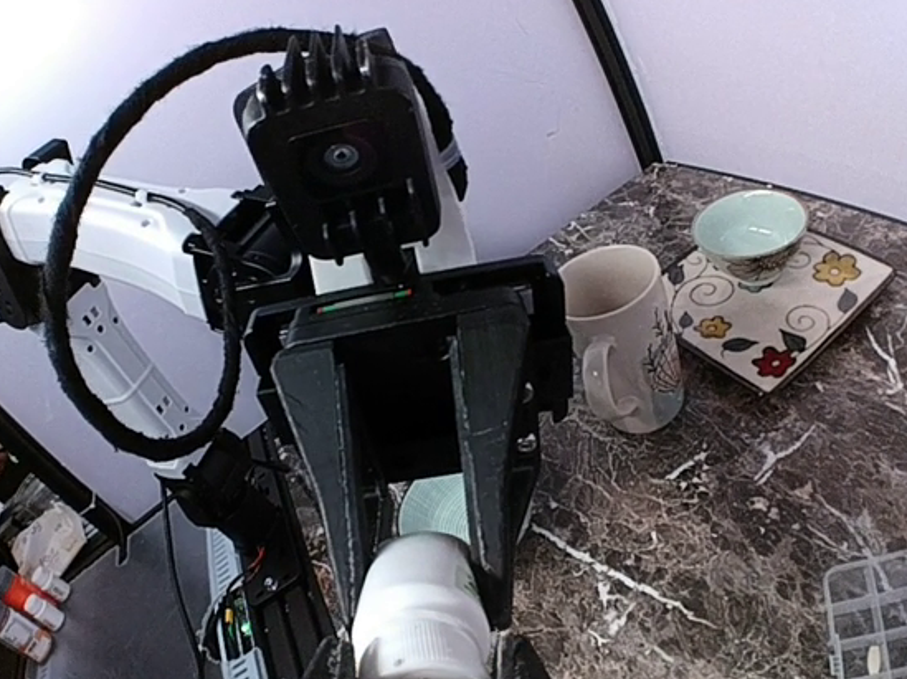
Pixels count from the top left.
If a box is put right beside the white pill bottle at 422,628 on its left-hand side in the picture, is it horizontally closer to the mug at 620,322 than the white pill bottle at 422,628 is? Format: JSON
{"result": "no"}
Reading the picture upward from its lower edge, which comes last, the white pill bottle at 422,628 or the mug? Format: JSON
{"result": "the mug"}
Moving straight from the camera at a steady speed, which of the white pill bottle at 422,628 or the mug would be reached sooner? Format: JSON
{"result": "the white pill bottle"}
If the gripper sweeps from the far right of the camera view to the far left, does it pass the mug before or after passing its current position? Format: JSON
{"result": "before"}
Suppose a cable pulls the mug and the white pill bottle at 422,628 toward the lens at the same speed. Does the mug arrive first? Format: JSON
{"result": "no"}
